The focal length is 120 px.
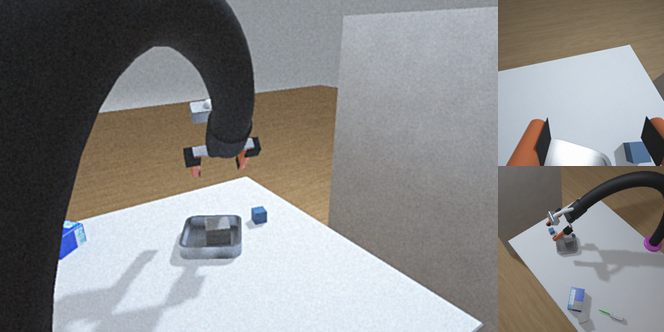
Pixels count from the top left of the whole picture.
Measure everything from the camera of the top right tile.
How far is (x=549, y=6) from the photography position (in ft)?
4.499

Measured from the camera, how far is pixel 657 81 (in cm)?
62.6

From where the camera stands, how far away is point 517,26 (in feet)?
3.968

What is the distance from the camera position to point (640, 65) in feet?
0.831

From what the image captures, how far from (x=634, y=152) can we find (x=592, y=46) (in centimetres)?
106.4

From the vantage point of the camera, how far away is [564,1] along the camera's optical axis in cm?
142.1

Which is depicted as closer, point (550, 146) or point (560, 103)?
point (550, 146)

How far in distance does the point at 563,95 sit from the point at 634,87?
0.448 ft

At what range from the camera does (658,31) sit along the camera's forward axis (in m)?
1.253

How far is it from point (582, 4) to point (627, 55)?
144.1 cm

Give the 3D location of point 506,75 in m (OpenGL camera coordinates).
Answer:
(-0.143, 0.014, -0.232)

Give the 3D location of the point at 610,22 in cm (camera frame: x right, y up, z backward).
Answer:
(31.3, 64.6, -128.7)

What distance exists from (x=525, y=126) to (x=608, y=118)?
0.442ft

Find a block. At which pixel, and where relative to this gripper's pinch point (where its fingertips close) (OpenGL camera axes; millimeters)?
(636, 152), offset (63, -59, -69)

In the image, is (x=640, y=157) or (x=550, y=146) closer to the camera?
(x=640, y=157)

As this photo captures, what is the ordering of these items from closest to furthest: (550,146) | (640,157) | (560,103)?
(640,157) → (550,146) → (560,103)

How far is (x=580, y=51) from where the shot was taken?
1100 mm

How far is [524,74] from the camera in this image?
0.234 metres
